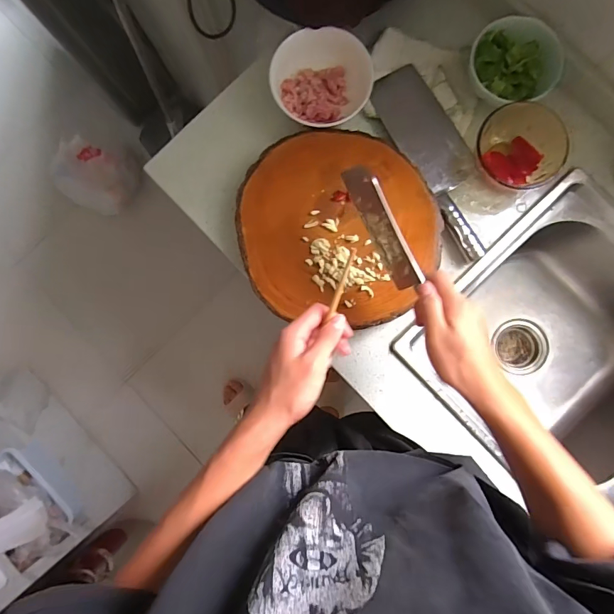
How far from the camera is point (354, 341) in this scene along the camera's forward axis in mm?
623

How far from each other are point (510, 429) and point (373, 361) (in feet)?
0.83

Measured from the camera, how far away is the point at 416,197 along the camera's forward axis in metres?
0.58

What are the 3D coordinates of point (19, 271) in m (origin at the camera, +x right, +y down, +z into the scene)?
(-1.135, -0.142, 1.597)

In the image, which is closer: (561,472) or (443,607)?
(443,607)

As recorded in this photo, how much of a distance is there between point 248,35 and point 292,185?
2.120 feet

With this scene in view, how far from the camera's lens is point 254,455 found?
389mm

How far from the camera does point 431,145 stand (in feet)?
2.07

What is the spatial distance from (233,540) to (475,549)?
0.18m

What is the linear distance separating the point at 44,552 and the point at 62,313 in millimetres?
993

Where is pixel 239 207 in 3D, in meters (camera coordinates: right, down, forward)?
(-0.100, -0.148, 0.599)

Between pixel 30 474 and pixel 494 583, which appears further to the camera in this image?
pixel 30 474

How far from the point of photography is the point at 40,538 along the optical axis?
3.120ft

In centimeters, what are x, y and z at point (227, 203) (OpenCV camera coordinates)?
(-12.9, -16.7, 65.5)

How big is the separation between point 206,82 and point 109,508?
4.164ft

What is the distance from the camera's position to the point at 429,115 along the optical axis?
25.03 inches

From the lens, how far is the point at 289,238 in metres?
0.59

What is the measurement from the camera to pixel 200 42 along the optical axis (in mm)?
966

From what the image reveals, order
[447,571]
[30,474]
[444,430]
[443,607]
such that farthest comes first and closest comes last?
[30,474], [444,430], [447,571], [443,607]

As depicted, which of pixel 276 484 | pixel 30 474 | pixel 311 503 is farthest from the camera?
pixel 30 474

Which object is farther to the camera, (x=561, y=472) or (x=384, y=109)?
(x=384, y=109)

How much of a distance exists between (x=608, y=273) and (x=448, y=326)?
517 millimetres

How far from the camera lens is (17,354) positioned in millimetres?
1571
